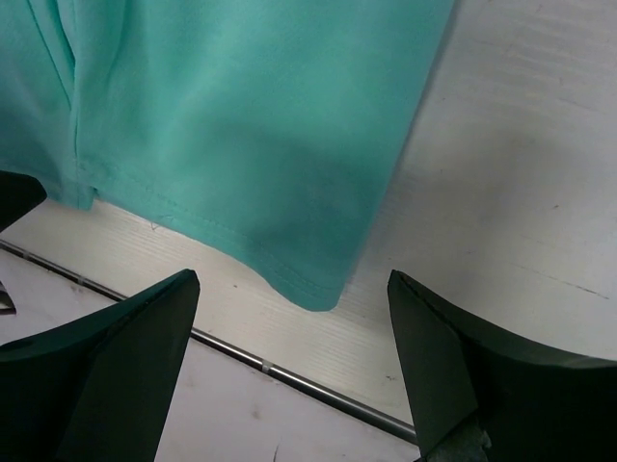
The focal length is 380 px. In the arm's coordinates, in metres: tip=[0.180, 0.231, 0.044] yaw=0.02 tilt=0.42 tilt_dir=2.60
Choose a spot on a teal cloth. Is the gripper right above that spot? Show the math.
Teal cloth: at (243, 124)
Where the gripper would land: (318, 235)
Gap right in the picture ≈ -0.034 m
Gap up in the picture ≈ 0.047 m
Picture right, in the arm's axes = (cos(yaw), sin(yaw)) = (cos(0.02), sin(0.02)) = (1.000, 0.020)
Picture up, in the arm's axes = (-sin(yaw), cos(yaw)) = (-0.020, 1.000)
Move = gap right * picture right + gap up * picture up = -0.034 * (1.000, 0.020) + 0.047 * (-0.020, 1.000) = (-0.035, 0.046) m
Goal = tip + move = (0.180, 0.231) + (-0.035, 0.046) = (0.145, 0.277) m
Length of the move = sqrt((-0.035)^2 + 0.046^2) = 0.058 m
Lined up (within 0.02 m)? 0.058 >= 0.02, so no
